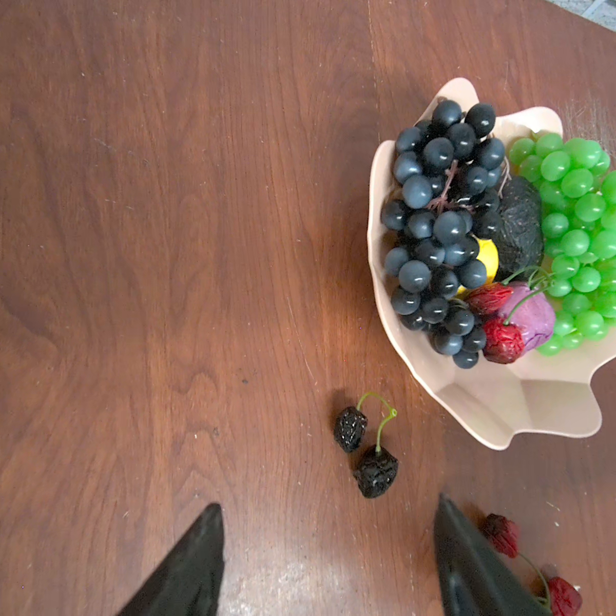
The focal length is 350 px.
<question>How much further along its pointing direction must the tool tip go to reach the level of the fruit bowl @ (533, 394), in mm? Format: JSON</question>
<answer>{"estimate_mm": 151}</answer>
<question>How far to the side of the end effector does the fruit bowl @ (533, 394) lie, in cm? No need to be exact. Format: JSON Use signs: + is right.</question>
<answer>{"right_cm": 16}</answer>
